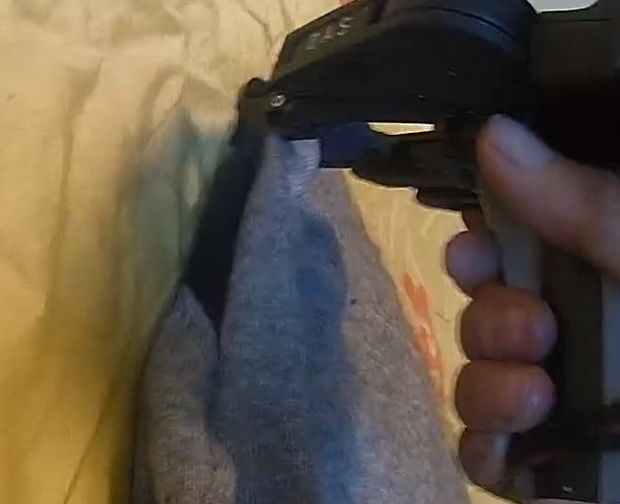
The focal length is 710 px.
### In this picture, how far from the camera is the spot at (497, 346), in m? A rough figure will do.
0.15

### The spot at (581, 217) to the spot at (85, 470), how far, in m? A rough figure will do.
0.11

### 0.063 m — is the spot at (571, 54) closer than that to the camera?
No.

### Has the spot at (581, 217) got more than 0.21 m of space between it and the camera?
No.

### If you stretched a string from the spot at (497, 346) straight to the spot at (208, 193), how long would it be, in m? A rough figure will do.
0.11

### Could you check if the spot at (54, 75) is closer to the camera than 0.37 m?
Yes.

